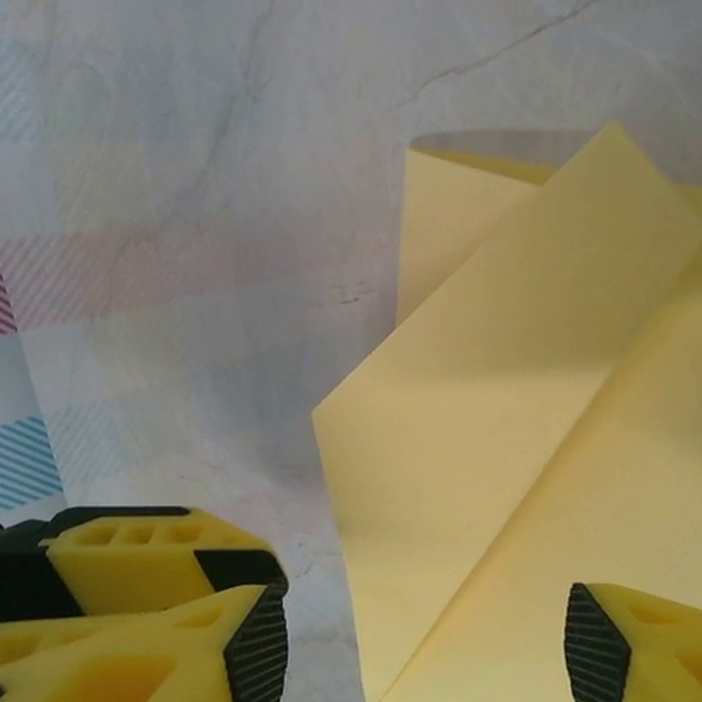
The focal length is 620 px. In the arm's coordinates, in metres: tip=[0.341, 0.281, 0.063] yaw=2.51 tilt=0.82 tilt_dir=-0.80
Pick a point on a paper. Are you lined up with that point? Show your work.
Paper: pixel (649, 498)
Spot straight below the gripper: (608, 494)
Offset right in the image ≈ 0.009 m
Offset up in the image ≈ 0.003 m
Image right, in the arm's axes = (cos(yaw), sin(yaw)) = (cos(2.51), sin(2.51)) = (-0.807, 0.590)
Image up, in the arm's axes = (-sin(yaw), cos(yaw)) = (-0.590, -0.807)
Move = offset right * image right + offset up * image up = 0.009 * (-0.807, 0.590) + 0.003 * (-0.590, -0.807) = (-0.009, 0.003) m
Target = tip + move = (0.341, 0.281) + (-0.009, 0.003) = (0.332, 0.284) m
Distance to move = sqrt((-0.009)^2 + 0.003^2) = 0.009 m
Lined up (within 0.02 m)? 0.009 < 0.02, so yes
